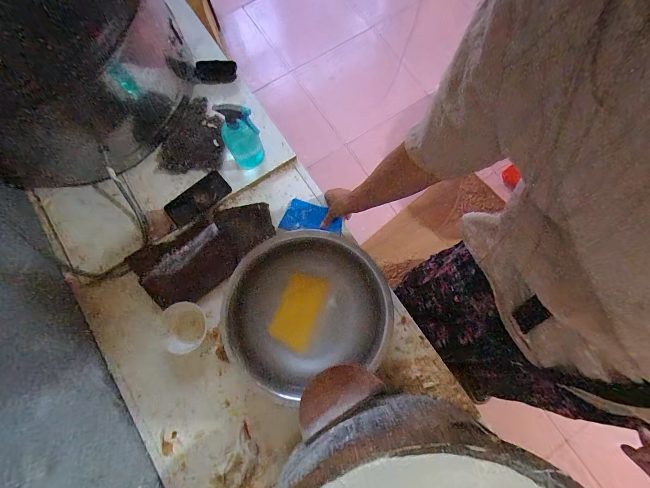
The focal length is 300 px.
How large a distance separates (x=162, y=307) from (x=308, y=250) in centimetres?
36.2

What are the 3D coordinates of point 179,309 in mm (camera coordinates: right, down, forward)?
(-330, 149, 682)

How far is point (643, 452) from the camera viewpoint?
0.405m

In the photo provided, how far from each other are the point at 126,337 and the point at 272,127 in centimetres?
61.4

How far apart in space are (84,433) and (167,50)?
31.78 inches

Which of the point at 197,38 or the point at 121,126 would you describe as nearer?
the point at 121,126

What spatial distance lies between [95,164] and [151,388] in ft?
1.756

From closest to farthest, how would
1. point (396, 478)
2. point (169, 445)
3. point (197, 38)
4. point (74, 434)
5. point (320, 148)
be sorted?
point (396, 478), point (74, 434), point (169, 445), point (197, 38), point (320, 148)

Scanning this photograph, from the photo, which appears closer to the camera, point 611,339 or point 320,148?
point 611,339

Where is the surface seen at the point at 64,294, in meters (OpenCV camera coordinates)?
(-0.596, 0.115, 0.689)

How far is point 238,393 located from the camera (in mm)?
678

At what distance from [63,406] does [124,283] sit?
0.255 meters

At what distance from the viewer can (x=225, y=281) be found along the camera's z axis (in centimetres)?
70.7

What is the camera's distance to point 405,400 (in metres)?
0.598

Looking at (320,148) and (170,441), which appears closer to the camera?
(170,441)

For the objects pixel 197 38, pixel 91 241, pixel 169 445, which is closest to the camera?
pixel 169 445

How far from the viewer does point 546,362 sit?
1.498 ft

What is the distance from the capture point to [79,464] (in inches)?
20.17

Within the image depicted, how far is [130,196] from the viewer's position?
754mm

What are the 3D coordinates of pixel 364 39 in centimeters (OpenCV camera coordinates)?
(20.3, -103.6, 152.6)

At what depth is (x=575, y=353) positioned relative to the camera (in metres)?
0.385

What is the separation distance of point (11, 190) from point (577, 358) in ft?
3.780

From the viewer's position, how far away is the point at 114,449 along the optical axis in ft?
1.927
